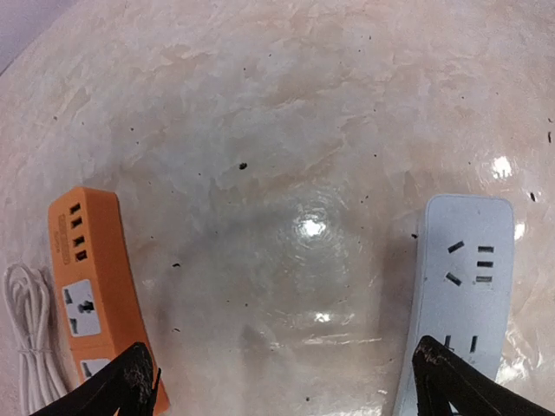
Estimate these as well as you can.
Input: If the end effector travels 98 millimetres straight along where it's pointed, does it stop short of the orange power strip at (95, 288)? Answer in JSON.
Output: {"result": false}
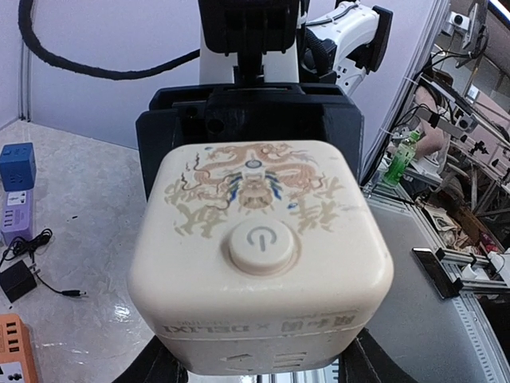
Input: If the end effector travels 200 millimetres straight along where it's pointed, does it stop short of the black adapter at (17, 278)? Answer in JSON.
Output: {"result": false}
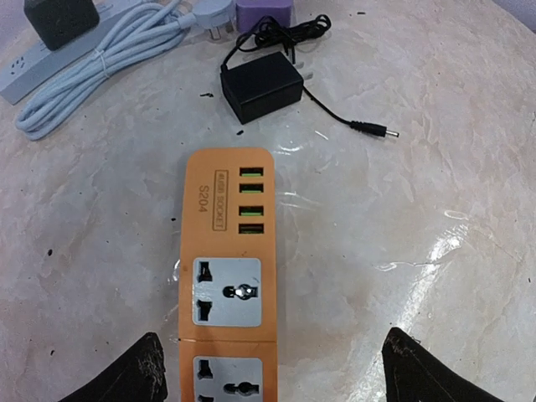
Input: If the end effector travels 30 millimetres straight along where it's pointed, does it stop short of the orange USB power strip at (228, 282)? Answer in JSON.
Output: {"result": true}
